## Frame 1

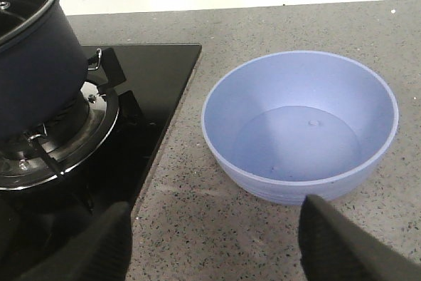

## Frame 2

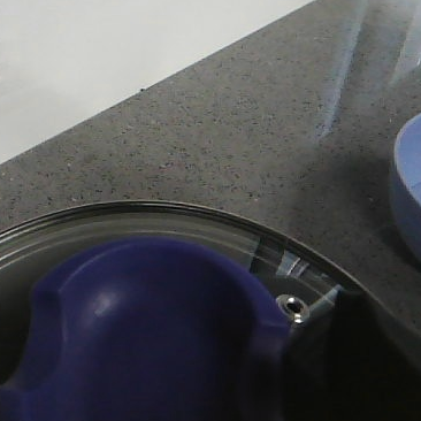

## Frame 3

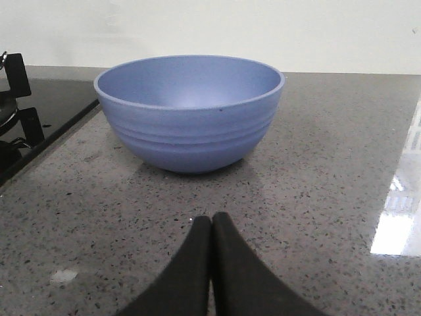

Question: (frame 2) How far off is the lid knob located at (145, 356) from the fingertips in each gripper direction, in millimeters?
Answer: left: 4, then down: 4, then back: 3

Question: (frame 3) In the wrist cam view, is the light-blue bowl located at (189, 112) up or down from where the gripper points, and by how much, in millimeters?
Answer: up: 24

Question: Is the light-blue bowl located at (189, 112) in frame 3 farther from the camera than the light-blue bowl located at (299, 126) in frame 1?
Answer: no

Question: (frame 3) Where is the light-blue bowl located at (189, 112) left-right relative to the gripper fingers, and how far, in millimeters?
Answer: left: 13

